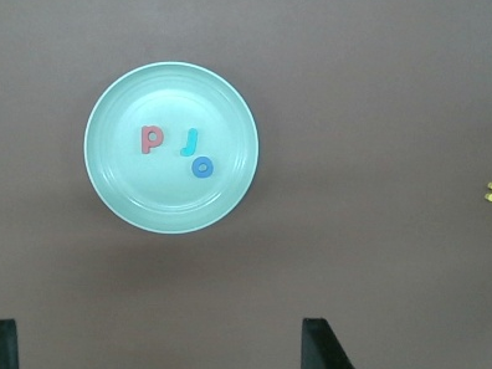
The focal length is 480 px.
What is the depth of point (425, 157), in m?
0.584
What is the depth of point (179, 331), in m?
0.600
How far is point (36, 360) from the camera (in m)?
0.599
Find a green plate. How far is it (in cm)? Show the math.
Pixel: (172, 144)
Edge pixels: (85, 147), (257, 147)
Size in pixels = 257 - 85 = 172 px
Real size ≈ 19.6 cm
Distance from the camera = focal length * real size / size in pixels = 480 * 19.6 / 172 = 54.7 cm
